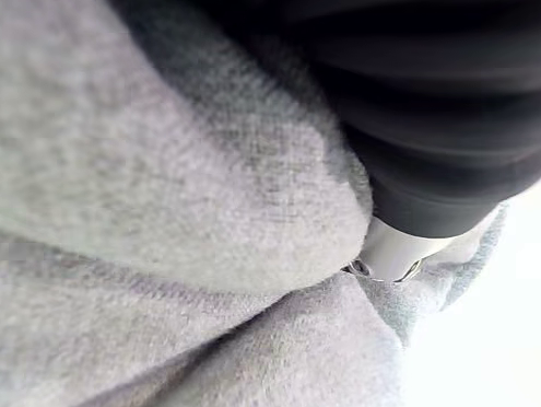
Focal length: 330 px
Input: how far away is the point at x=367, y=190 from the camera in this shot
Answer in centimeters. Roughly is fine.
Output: Approximately 7 cm.
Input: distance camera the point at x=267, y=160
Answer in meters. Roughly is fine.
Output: Somewhere near 0.07 m.
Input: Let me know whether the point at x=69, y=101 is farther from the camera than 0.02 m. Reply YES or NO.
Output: YES
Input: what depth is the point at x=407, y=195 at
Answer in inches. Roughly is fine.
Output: 3 in.
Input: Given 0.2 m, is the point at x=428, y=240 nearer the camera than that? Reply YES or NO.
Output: YES
